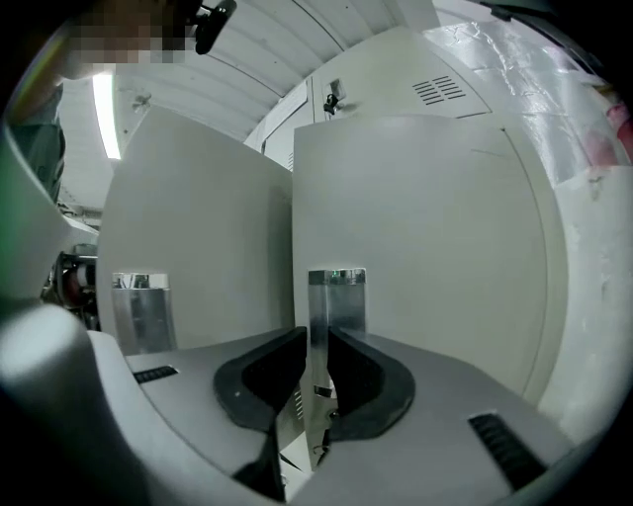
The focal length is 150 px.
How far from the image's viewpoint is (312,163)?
11.8 centimetres

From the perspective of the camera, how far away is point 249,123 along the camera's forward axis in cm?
127.0

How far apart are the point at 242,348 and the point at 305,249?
79 mm

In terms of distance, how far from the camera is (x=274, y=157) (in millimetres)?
396

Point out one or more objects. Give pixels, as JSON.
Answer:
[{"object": "door panel", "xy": [426, 227]}]

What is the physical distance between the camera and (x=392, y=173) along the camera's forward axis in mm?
98

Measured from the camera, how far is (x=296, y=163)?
0.121 meters

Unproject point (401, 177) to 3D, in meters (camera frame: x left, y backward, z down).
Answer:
(-0.063, -0.096, -0.057)

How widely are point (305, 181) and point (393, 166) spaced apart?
7.1cm

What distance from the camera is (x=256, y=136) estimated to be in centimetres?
54.3

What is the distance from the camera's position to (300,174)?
0.393 ft

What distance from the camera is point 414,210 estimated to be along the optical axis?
0.093 meters

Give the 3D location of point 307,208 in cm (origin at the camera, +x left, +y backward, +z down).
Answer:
(0.8, -11.8, -3.7)
